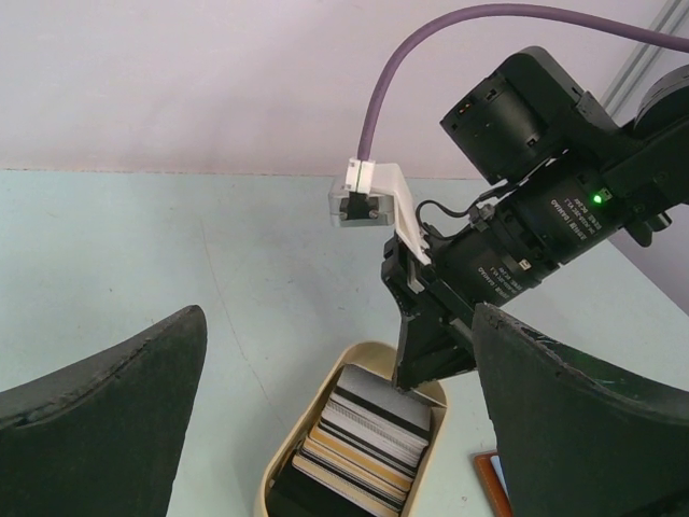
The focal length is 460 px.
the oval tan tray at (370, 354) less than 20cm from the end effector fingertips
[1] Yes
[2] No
2
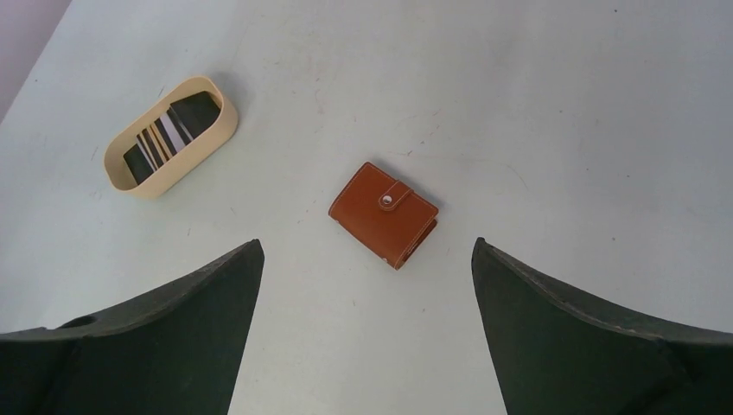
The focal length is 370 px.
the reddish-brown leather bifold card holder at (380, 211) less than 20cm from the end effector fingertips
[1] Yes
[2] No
2
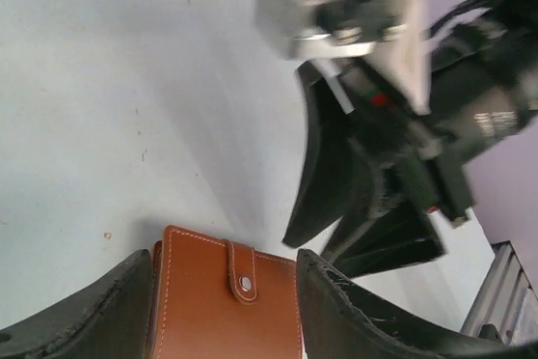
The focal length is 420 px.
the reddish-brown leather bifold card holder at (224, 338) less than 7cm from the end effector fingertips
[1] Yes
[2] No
2
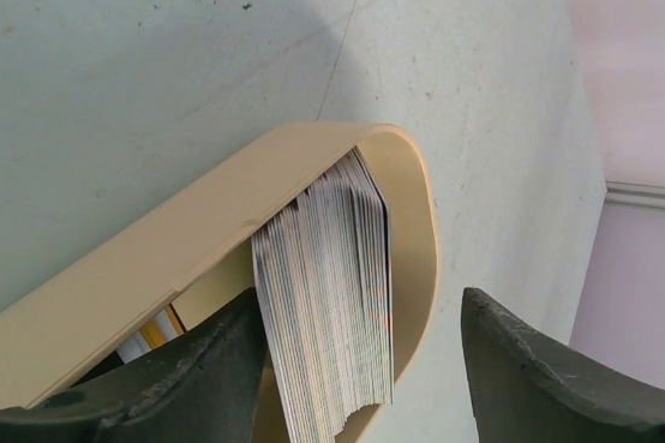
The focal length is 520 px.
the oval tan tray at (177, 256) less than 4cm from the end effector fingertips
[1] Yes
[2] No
2
